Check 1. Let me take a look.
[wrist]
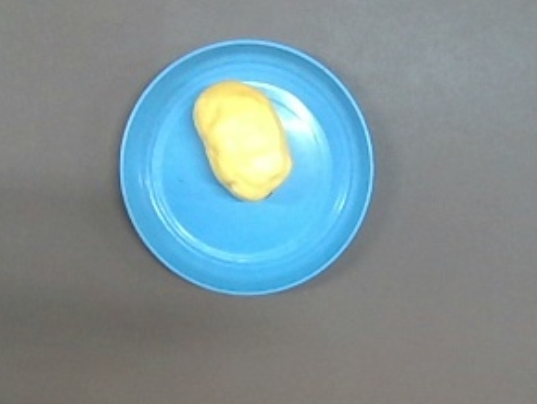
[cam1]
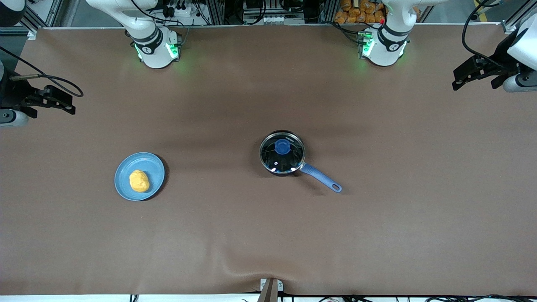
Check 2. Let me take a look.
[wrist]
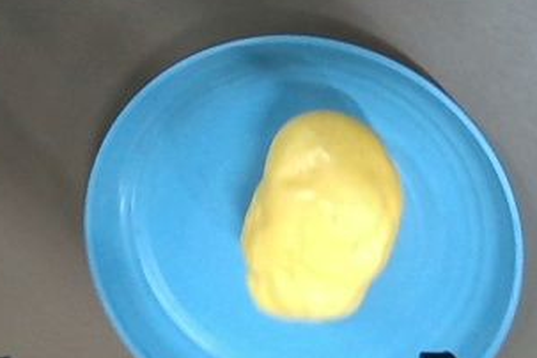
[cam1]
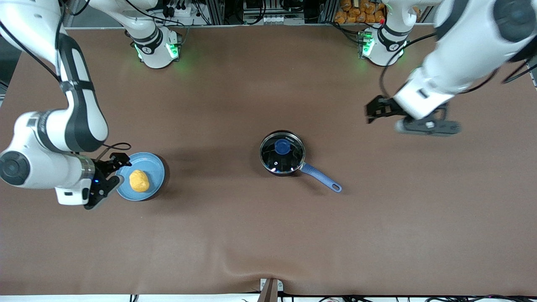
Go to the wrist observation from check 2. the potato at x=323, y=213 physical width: 5.9cm
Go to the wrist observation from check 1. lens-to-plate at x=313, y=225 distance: 57.7cm
